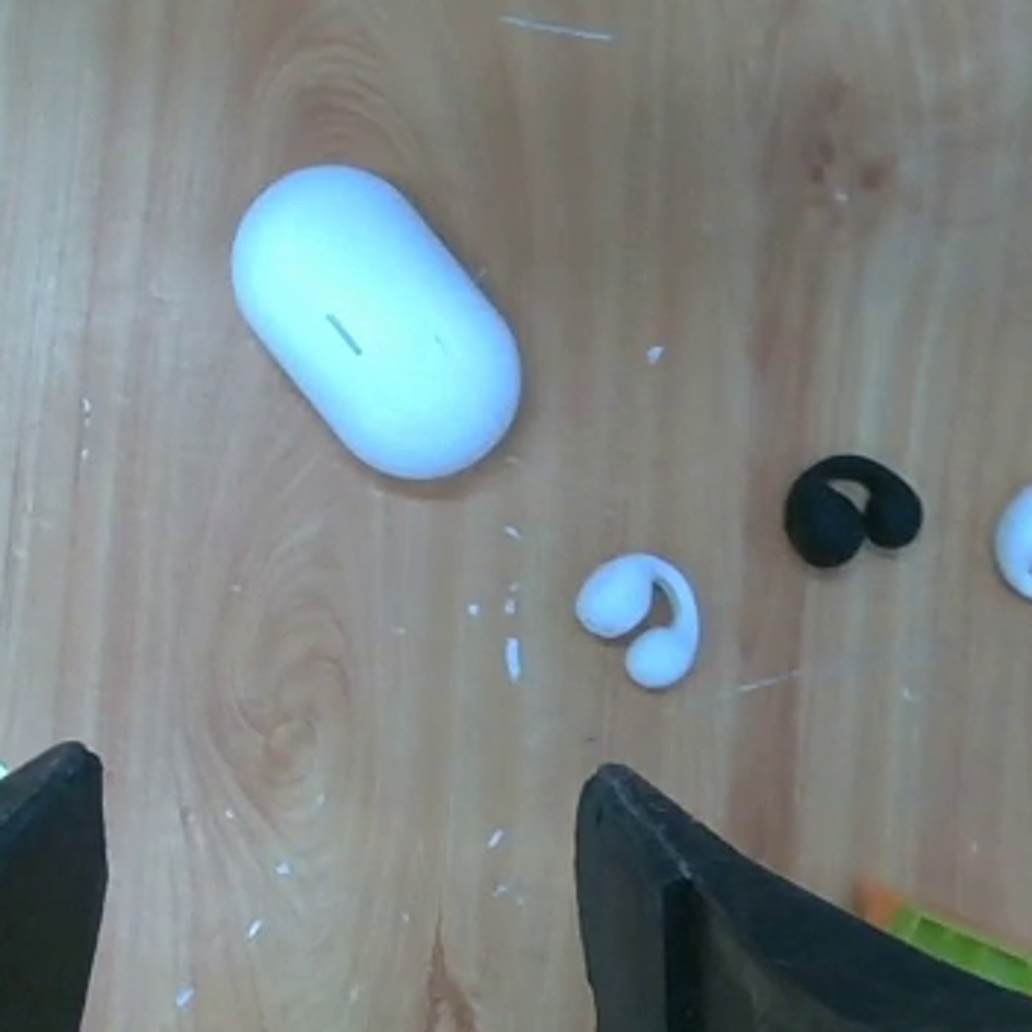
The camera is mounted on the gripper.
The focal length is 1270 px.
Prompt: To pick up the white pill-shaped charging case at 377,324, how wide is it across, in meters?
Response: 0.039

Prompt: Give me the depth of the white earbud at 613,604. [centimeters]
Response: 25.4

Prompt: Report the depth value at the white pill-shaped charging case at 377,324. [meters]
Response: 0.242

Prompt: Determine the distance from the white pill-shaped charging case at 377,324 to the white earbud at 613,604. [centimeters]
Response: 7.2

